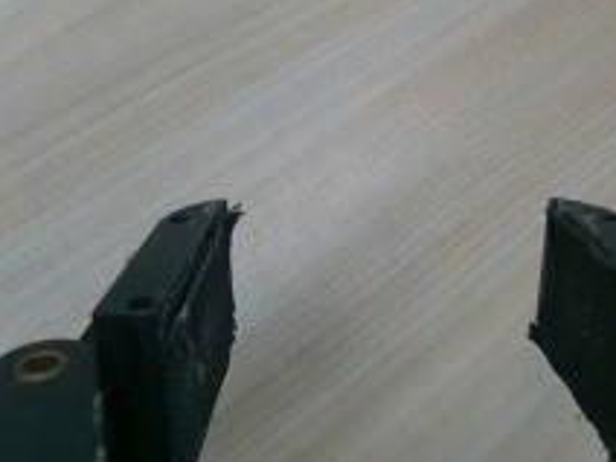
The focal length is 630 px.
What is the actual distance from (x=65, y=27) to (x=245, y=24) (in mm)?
43

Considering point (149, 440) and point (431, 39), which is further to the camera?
point (431, 39)

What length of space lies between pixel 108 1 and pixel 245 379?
0.322ft

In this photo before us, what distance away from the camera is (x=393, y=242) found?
14.3cm

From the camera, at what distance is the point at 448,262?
14.3 cm

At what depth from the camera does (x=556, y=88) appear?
0.165m

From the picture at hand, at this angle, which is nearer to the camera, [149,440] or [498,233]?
[149,440]

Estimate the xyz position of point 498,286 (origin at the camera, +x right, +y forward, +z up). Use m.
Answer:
(0.044, 0.143, -0.013)

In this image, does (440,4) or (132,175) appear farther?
(440,4)

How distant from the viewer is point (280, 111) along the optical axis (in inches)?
5.94

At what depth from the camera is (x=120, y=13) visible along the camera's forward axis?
155mm

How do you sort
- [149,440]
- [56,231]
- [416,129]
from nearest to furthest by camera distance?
[149,440], [56,231], [416,129]

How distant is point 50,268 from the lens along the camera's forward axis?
0.131 meters

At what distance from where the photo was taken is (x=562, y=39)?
0.172 m

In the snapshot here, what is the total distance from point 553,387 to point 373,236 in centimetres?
5.2

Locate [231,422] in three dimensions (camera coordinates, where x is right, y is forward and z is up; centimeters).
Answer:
(-1.5, 12.7, -3.8)

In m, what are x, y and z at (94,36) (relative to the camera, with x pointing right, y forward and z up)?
(-0.051, 0.151, 0.047)

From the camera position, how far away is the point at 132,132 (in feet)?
0.471

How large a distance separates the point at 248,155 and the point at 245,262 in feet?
0.084

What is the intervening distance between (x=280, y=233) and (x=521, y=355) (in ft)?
0.196

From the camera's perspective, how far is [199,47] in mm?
154

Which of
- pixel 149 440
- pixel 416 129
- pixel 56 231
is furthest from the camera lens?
pixel 416 129

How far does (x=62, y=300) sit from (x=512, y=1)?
141 millimetres
